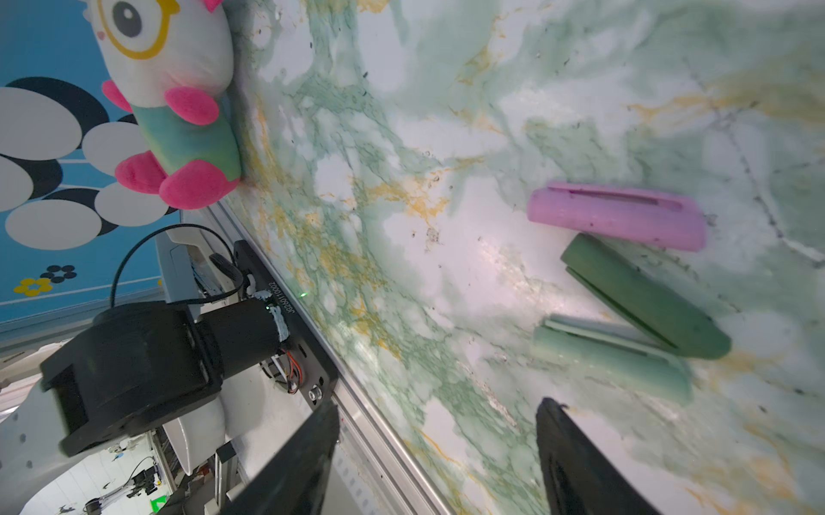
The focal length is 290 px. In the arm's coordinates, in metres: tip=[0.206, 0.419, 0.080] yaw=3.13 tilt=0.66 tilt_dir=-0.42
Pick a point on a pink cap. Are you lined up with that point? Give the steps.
Pink cap: at (616, 216)
Where the gripper would land if it went straight down: (510, 329)
Offset right in the image ≈ 0.041 m
Offset up in the image ≈ 0.059 m
Image right, in the arm's axes = (cos(yaw), sin(yaw)) = (cos(3.13), sin(3.13)) = (-1.000, 0.012)
Image up, in the arm's axes = (-sin(yaw), cos(yaw)) = (-0.012, -1.000)
Move = offset right × image right + offset up × image up = 0.041 × (-1.000, 0.012) + 0.059 × (-0.012, -1.000) = (-0.042, -0.059) m
Goal = tip + move = (0.206, 0.419) + (-0.042, -0.059) = (0.164, 0.360) m
Distance to move = √((-0.042)² + (-0.059)²) = 0.072 m
Lined up (within 0.02 m)? 0.072 ≥ 0.02, so no
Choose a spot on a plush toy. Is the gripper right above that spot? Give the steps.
Plush toy: at (169, 88)
Where the gripper would land if it went straight down: (510, 329)
Offset right in the image ≈ -0.263 m
Offset up in the image ≈ 0.137 m
Image right, in the arm's axes = (cos(yaw), sin(yaw)) = (cos(3.13), sin(3.13)) = (-1.000, 0.012)
Image up, in the arm's axes = (-sin(yaw), cos(yaw)) = (-0.012, -1.000)
Move = offset right × image right + offset up × image up = -0.263 × (-1.000, 0.012) + 0.137 × (-0.012, -1.000) = (0.261, -0.140) m
Goal = tip + move = (0.206, 0.419) + (0.261, -0.140) = (0.467, 0.279) m
Distance to move = √(0.261² + (-0.140)²) = 0.296 m
Lined up (within 0.02 m)? 0.296 ≥ 0.02, so no
